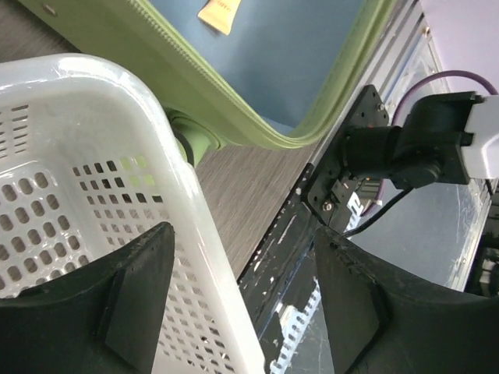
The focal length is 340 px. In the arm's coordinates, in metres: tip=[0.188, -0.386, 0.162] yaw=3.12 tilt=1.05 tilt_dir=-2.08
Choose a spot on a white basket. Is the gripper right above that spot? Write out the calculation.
White basket: at (54, 171)
Spot straight below the gripper: (200, 223)
Gap right in the image ~ -0.050 m
Gap up in the image ~ 0.029 m
Image right, in the arm's axes = (cos(yaw), sin(yaw)) = (cos(3.12), sin(3.12)) = (-1.000, 0.022)
Image up, in the arm's axes = (-sin(yaw), cos(yaw)) = (-0.022, -1.000)
Move = gap right * image right + gap up * image up = -0.050 * (-1.000, 0.022) + 0.029 * (-0.022, -1.000) = (0.049, -0.030) m
New position = tip + move = (0.188, -0.386) + (0.049, -0.030) = (0.237, -0.416) m
Length of the move = sqrt(0.049**2 + (-0.030)**2) = 0.057 m
Lined up (within 0.02 m)? 0.057 >= 0.02, so no
